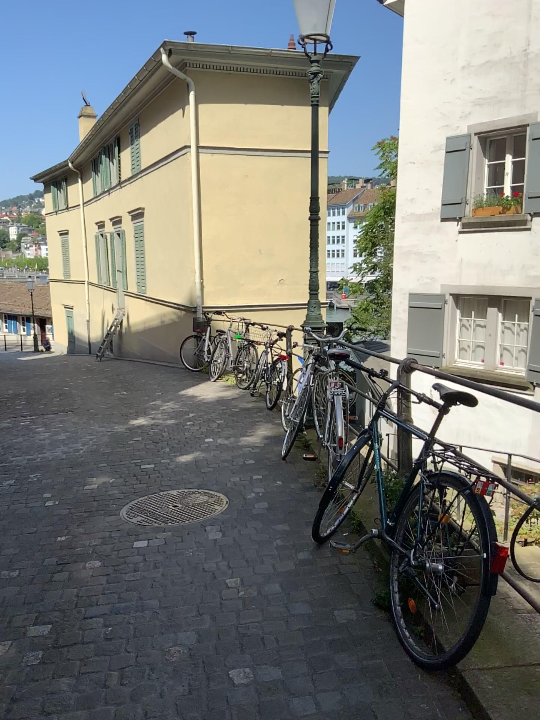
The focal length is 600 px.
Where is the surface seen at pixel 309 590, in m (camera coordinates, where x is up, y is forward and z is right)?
(-1.07, 2.78, 0.18)

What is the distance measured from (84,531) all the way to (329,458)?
175cm

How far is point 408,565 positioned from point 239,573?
35.4 inches

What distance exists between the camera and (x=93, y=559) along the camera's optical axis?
127 inches

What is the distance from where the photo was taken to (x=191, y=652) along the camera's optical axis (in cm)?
235

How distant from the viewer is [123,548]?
3.35m

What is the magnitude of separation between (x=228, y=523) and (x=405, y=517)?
140 centimetres

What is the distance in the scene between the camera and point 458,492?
2.27 metres

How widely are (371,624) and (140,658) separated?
0.93m

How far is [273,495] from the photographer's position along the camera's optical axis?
4.16 m

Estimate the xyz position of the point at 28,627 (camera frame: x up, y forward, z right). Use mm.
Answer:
(-1167, 2604, -1053)

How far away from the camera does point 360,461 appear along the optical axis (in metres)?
3.44

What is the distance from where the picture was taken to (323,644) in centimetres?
236

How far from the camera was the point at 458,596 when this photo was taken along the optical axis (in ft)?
8.32

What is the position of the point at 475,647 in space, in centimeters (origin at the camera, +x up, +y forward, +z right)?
(-107, 222, 75)

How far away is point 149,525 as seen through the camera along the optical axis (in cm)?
366
